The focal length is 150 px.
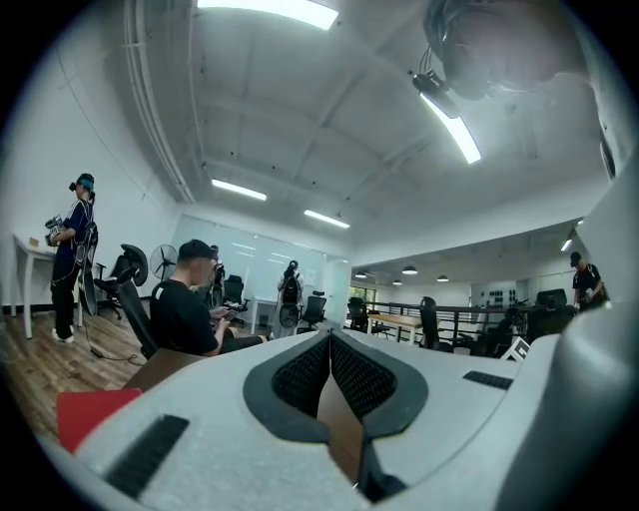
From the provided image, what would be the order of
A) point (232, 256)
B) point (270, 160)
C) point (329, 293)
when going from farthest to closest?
point (329, 293), point (232, 256), point (270, 160)

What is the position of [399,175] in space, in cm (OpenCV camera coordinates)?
(175.9, -185.6, 300.8)

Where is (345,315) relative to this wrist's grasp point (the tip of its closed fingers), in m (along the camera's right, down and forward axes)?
(0.717, 1.872, 4.482)

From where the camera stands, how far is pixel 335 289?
16.902ft

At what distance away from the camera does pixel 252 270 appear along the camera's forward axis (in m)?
3.794

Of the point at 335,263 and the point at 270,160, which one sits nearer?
the point at 270,160

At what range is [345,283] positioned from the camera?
4915 mm

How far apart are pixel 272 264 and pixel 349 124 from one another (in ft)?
12.144

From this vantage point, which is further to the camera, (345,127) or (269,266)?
(269,266)

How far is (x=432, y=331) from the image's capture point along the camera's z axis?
1.557 m

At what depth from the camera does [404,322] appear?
198.7 centimetres

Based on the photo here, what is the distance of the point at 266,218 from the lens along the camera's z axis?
4.179 meters

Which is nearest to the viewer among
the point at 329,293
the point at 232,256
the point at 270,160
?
the point at 270,160

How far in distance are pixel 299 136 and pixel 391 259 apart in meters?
3.590

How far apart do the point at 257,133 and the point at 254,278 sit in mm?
3414

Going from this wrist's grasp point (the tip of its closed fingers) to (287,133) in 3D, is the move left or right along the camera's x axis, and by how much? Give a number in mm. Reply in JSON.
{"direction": "left", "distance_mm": 701}

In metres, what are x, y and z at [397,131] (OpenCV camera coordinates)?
(1.297, -2.170, 2.020)

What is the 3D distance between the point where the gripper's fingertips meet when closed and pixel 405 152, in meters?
3.473

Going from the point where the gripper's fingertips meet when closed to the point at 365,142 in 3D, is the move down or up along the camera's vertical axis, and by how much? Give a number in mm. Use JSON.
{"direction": "up", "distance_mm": 2207}

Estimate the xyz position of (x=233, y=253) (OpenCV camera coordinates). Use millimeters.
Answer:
(-2387, -72, 3654)

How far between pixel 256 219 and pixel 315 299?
2.797 meters

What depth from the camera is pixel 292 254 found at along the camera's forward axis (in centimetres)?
432.4

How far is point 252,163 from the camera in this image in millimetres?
3151

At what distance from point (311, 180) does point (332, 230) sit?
1922 millimetres

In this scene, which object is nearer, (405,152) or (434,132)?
(434,132)

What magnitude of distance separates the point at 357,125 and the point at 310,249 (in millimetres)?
3391

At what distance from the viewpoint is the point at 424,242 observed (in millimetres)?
3004
